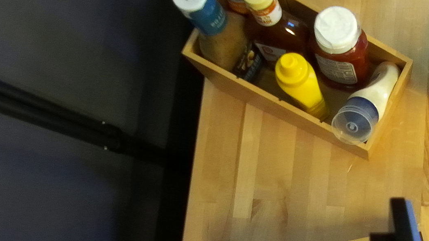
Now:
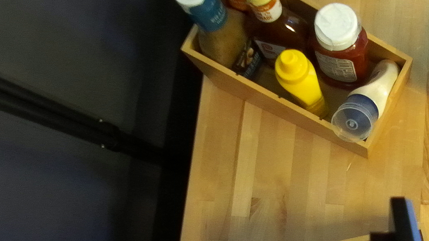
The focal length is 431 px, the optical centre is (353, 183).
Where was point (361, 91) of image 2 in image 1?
[361, 94]
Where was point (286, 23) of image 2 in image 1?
[286, 27]
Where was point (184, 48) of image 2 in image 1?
[185, 52]
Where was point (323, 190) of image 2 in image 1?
[324, 192]
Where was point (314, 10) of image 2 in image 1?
[314, 13]
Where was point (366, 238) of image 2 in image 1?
[366, 240]
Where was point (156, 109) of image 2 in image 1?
[158, 111]
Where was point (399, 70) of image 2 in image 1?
[399, 72]
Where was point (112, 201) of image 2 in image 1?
[115, 202]
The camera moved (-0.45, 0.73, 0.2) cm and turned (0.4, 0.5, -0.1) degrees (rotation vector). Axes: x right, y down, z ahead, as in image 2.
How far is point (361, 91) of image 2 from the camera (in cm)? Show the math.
Same point in image 1: (361, 94)
Lens distortion: small
Without the rotation = (361, 94) rotated by (-0.4, -0.5, 0.1) degrees = (357, 97)
Parallax in y = 97 - 91 = 6 px, too small to triangulate
Depth ≈ 56.2 cm
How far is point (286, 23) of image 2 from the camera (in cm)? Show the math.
Same point in image 1: (286, 27)
Lens distortion: small
Without the rotation = (286, 27) rotated by (-0.4, -0.5, 0.1) degrees = (283, 30)
Parallax in y = 30 - 23 = 7 px, too small to triangulate
Depth ≈ 53.4 cm
